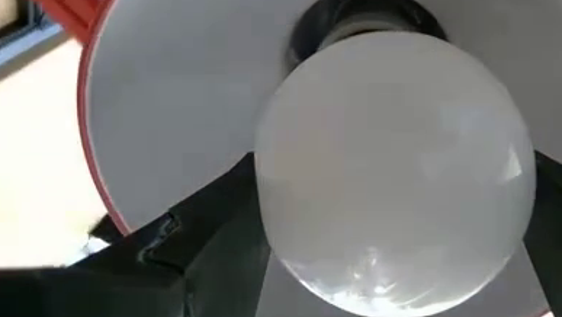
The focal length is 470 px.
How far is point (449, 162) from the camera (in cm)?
8.3
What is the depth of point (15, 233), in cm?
94.5
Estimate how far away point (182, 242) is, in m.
0.065
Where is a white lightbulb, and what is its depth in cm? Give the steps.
Pixel: (388, 169)
Endpoints: (257, 175), (535, 175)
Size in the image = 535 - 257 = 278 px
Actual size: about 5.2 cm
Distance = focal length * actual size / size in the image = 470 * 5.2 / 278 = 8.8 cm
